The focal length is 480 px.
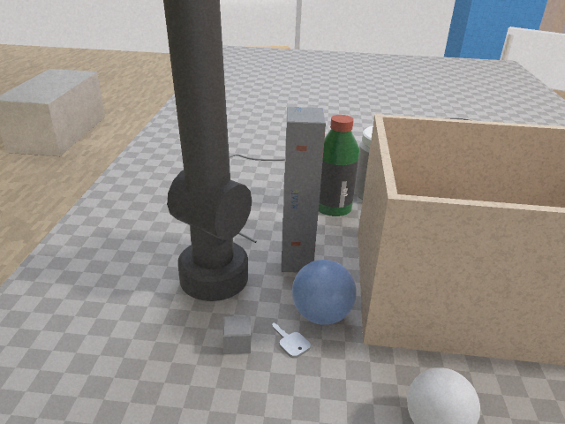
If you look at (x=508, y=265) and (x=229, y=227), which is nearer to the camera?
(x=508, y=265)

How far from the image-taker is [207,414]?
1.346 feet

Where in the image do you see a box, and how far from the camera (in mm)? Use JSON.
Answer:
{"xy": [302, 185], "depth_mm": 515}

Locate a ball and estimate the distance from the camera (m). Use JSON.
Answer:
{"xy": [324, 291], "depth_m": 0.467}

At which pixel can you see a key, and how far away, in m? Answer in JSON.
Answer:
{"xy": [292, 343], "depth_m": 0.477}

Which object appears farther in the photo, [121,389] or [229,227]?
[229,227]

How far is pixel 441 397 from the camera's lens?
371mm

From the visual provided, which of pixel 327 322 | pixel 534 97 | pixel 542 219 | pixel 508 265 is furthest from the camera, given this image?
pixel 534 97

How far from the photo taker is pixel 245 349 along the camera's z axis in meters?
0.464

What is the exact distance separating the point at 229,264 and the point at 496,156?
336 mm

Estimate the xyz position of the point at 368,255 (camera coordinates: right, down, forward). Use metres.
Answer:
(0.090, 0.046, 0.503)

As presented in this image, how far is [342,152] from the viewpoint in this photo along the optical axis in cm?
63.8

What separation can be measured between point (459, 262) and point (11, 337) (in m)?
0.437

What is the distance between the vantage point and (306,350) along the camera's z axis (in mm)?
472

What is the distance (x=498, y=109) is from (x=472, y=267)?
807 millimetres

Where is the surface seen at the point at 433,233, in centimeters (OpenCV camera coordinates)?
(12.8, 1.8, 40.8)

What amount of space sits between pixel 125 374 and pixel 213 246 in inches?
5.85

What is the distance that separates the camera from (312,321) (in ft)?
1.600

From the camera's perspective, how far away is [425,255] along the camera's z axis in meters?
0.420

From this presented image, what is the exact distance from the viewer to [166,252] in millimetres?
604
